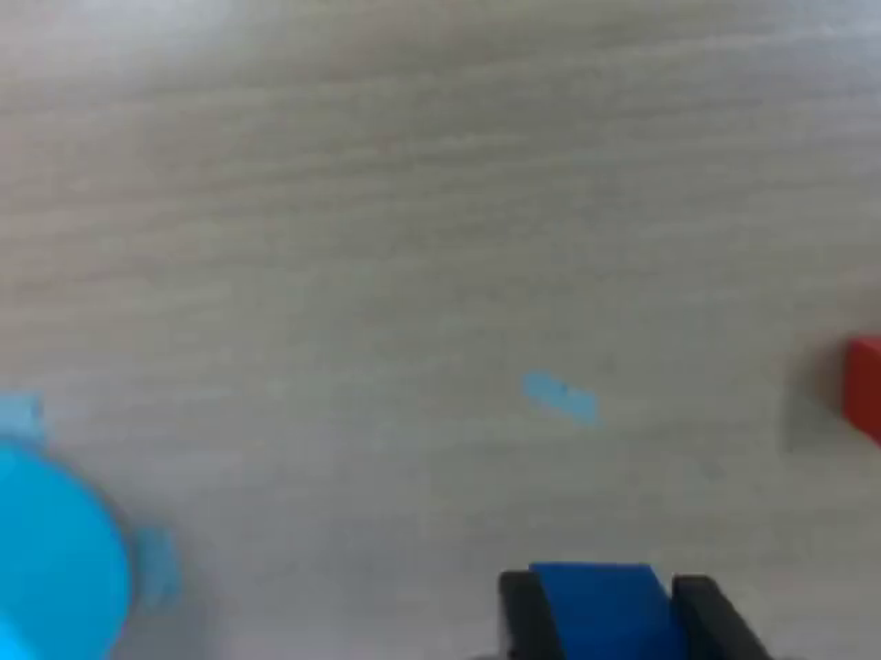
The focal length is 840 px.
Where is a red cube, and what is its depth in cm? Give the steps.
Position in the image: (863, 349)
Edge pixels: (862, 337), (862, 431)
Span in the image = 431 - 337 = 94 px
Actual span ≈ 2.6 cm
Depth = focal length · actual span / span in the image = 840 · 2.6 / 94 = 23.2 cm
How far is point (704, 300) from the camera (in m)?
0.232
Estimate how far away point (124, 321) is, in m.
0.227
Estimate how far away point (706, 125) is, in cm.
21.8
